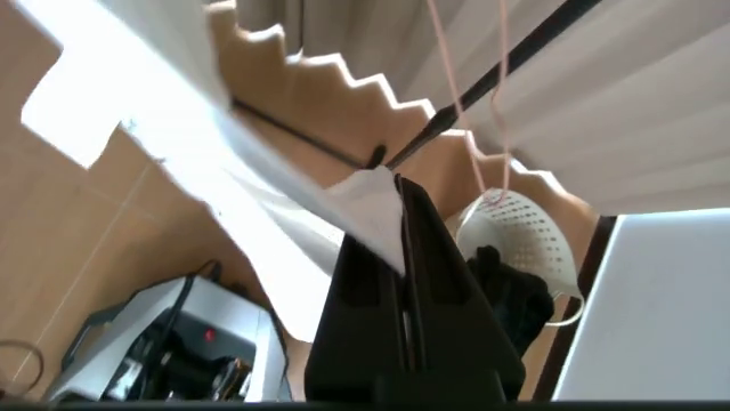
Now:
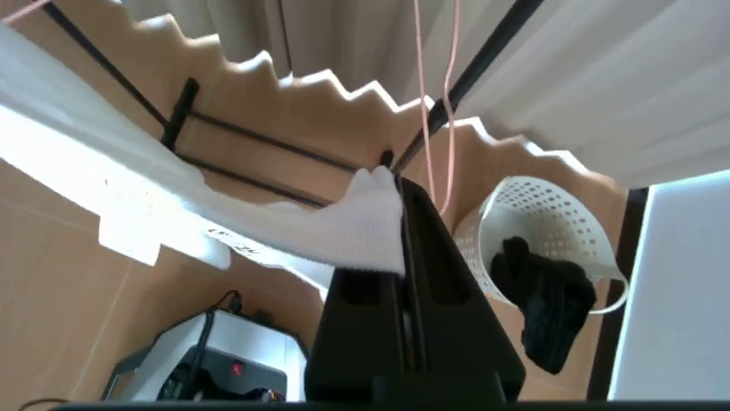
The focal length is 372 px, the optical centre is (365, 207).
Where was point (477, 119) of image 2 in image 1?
[469, 132]
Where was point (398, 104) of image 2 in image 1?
[399, 101]
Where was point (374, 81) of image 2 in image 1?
[380, 74]
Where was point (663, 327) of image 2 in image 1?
[608, 345]
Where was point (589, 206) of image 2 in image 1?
[561, 226]
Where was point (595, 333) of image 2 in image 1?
[548, 344]
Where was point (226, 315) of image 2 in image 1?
[204, 282]
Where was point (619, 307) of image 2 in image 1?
[574, 322]
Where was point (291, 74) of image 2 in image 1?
[300, 52]
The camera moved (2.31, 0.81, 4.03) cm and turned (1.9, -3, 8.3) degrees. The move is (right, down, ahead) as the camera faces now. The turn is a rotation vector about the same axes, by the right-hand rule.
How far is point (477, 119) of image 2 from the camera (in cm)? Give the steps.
Match in image 1: (469, 132)
Lens distortion: small
Corrected for the turn = (469, 132) rotated by (-1.9, 3, -8.3) degrees = (478, 128)
Parallax in y = 128 − 119 = 9 px, too small to triangulate
Depth by eye ≈ 135.9 cm
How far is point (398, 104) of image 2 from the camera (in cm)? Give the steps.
Match in image 1: (399, 101)
Lens distortion: small
Corrected for the turn = (399, 101) rotated by (-1.9, 3, -8.3) degrees = (404, 109)
Parallax in x = 404 − 398 = 6 px, too small to triangulate
Depth by eye ≈ 135.9 cm
